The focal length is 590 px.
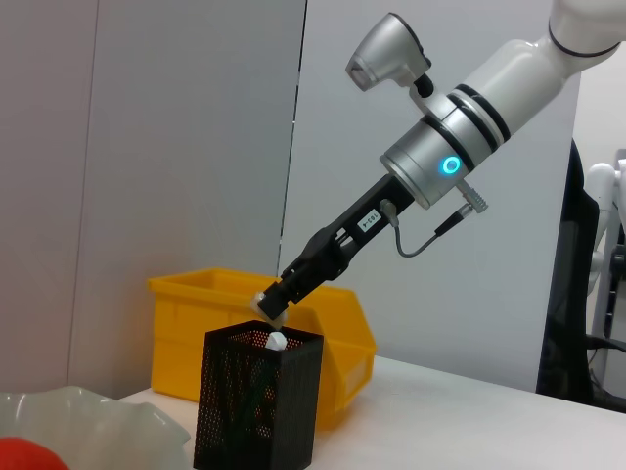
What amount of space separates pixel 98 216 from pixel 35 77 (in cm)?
14.3

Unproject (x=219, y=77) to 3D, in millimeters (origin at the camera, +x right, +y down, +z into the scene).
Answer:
(-108, -197, 741)

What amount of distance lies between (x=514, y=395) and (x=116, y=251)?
0.508m

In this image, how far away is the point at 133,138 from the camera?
0.622 m

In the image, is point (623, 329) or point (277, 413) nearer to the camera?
point (277, 413)

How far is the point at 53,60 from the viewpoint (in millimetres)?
525

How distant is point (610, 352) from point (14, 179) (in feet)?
7.673

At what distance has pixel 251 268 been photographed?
0.868 metres

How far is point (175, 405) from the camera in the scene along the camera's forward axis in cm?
59.5

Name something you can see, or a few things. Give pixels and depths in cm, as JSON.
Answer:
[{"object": "eraser", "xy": [277, 341], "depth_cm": 43.3}]

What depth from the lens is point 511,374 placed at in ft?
2.795

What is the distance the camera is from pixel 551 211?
2.698 feet

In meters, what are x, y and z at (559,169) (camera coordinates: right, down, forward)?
(0.344, -0.091, 0.816)

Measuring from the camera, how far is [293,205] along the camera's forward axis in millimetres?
929

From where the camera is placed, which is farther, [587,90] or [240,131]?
[587,90]

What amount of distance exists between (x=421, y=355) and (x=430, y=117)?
18.90 inches

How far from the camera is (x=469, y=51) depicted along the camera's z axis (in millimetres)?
839

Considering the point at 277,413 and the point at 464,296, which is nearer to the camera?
the point at 277,413
